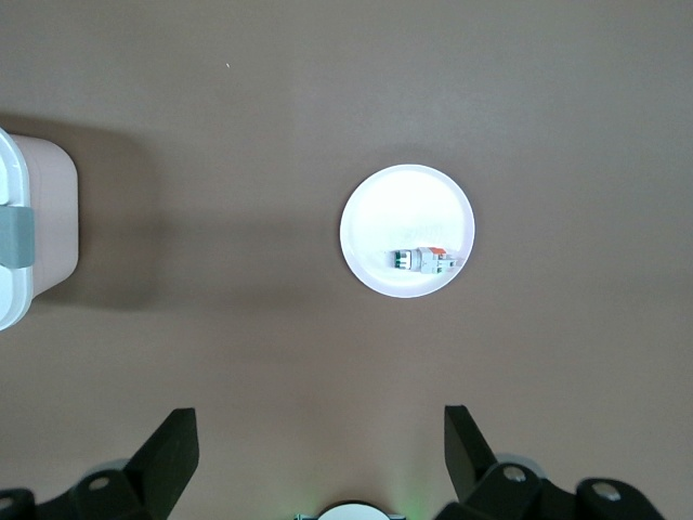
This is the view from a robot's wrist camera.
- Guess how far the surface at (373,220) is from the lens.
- 0.579 meters.
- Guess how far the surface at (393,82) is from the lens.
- 0.544 meters.
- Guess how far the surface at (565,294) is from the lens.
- 0.614 meters.
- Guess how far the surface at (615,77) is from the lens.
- 0.546 meters.
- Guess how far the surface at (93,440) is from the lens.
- 0.658 meters.
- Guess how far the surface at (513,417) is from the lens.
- 0.660 meters.
